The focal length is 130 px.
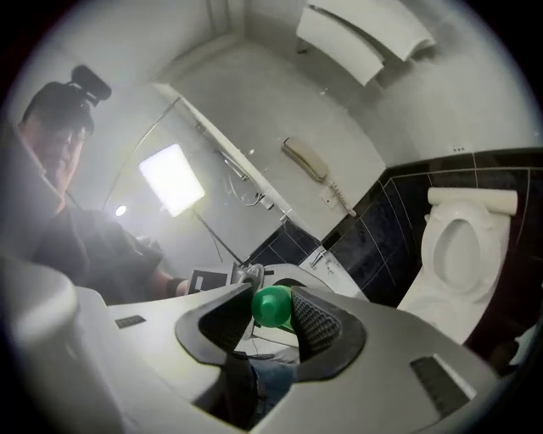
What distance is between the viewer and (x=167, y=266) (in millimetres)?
1240

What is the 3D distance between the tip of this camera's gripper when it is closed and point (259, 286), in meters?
0.067

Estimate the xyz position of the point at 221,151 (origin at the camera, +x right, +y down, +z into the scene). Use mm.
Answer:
(-403, -538, 906)

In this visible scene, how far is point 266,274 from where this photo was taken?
0.176 meters

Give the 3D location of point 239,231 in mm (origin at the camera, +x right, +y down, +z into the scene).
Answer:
(-321, 126, 1216)

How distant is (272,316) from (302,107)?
723 mm

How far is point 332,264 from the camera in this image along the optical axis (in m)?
1.081

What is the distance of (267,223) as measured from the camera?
1.254m

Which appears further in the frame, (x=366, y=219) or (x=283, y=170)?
(x=366, y=219)

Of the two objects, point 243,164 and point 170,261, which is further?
point 170,261

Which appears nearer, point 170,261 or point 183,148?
point 183,148

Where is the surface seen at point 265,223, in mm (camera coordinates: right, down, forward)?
(-75, 44, 1248)

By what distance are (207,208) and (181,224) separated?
398mm

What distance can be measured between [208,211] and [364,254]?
1.242m

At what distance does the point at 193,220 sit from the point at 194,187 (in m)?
0.546

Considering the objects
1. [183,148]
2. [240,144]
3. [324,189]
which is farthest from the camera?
[183,148]

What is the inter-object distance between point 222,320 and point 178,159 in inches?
37.04

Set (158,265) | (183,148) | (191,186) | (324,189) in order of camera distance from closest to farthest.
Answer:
(324,189) → (191,186) → (183,148) → (158,265)

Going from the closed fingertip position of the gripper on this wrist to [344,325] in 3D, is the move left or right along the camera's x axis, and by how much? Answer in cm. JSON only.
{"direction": "right", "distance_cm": 4.0}

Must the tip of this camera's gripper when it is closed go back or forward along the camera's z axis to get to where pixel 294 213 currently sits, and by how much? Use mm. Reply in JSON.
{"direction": "forward", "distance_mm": 460}

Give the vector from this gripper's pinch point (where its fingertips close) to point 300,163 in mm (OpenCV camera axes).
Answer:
(120, -278, 378)

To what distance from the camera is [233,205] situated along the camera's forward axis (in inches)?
44.56

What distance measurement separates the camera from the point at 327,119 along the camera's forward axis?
489mm

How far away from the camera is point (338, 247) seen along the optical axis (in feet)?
1.901

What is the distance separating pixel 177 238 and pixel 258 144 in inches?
52.30

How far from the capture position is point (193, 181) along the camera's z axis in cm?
76.8

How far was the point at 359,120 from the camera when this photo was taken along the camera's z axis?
480 mm
